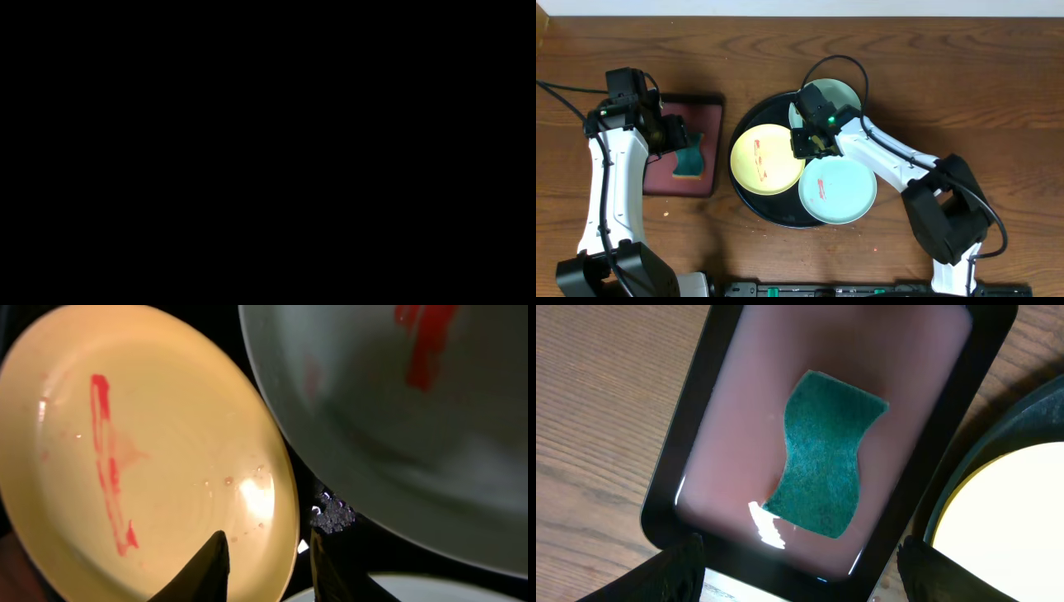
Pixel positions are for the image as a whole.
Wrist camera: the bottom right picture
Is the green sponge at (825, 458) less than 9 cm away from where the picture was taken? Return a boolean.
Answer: False
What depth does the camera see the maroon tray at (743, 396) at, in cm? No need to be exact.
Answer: The depth is 22 cm.
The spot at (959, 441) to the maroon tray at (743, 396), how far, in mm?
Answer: I get 187 mm.
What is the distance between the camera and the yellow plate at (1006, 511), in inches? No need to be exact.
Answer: Close to 9 in.
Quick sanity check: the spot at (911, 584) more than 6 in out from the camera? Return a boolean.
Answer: False
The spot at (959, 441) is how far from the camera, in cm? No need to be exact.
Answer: Approximately 23 cm.
